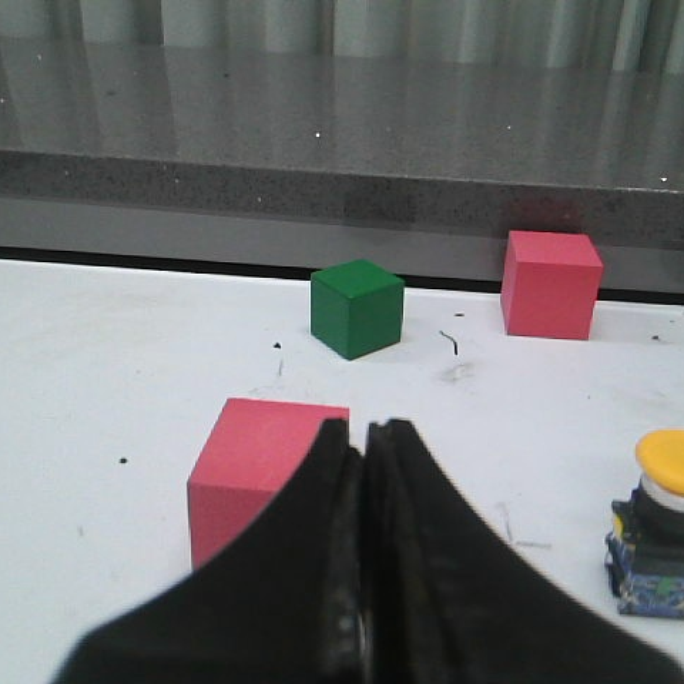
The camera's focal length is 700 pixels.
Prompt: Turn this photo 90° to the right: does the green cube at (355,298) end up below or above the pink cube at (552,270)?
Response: Above

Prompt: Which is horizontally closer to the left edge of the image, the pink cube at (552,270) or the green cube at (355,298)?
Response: The green cube

